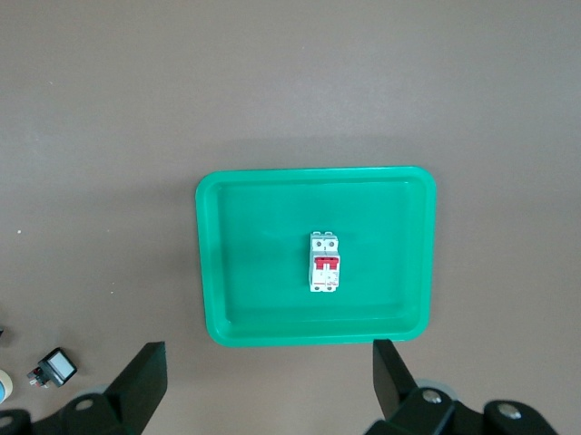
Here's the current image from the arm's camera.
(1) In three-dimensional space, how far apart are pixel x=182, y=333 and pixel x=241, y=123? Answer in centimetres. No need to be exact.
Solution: roughly 34 centimetres
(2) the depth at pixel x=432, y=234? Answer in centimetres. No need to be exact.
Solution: roughly 50 centimetres
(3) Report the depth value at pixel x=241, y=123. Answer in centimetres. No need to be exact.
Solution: roughly 49 centimetres
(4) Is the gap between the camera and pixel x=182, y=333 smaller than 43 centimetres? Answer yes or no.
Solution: no
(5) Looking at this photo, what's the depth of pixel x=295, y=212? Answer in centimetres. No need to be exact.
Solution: roughly 52 centimetres
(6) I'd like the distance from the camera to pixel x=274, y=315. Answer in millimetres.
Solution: roughly 554 millimetres
